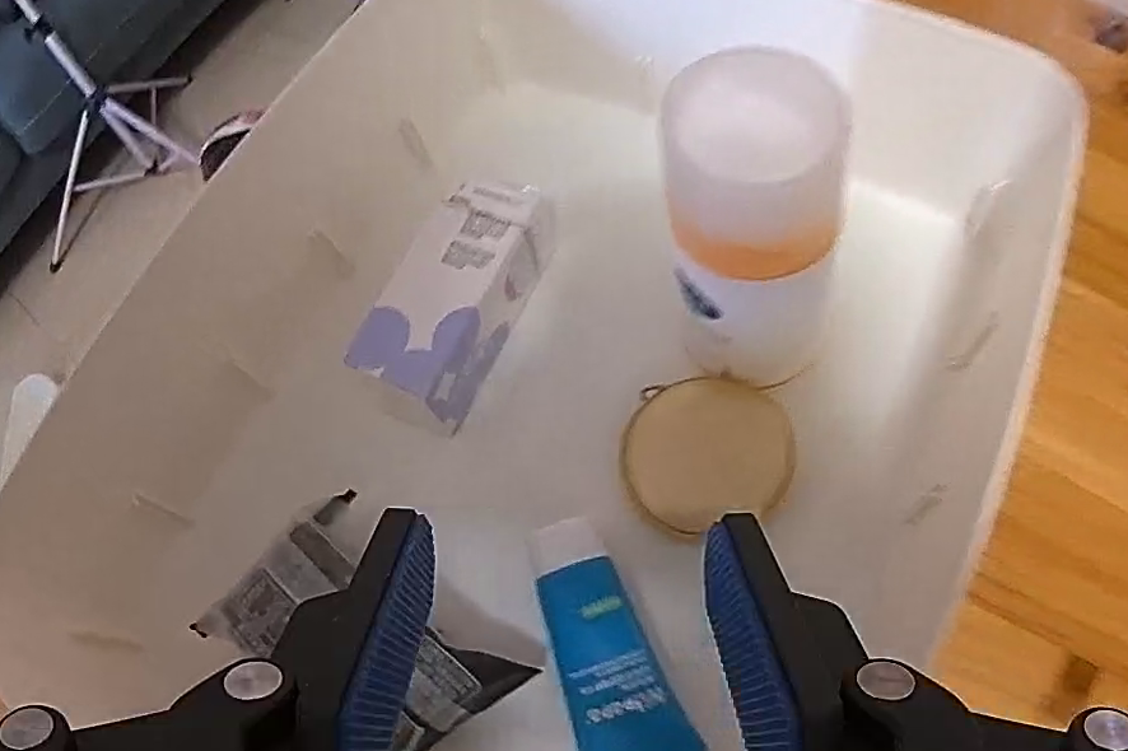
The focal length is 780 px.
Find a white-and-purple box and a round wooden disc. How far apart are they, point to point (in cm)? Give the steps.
White-and-purple box: at (457, 311), depth ≈ 25.0 cm
Round wooden disc: at (705, 456), depth ≈ 23.4 cm
Difference in the image plane ≈ 8.9 cm
Depth difference = 25.0 - 23.4 = 1.6 cm
Distance = √(difference in the image plane² + depth difference²) = √(8.9² + 1.6²) = 9.0 cm
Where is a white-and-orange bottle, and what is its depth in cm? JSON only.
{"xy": [754, 211], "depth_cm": 17.4}
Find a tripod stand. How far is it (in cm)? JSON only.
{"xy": [47, 26], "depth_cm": 97.9}
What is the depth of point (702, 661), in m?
0.217
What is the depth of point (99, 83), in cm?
114.0
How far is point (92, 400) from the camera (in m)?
0.212
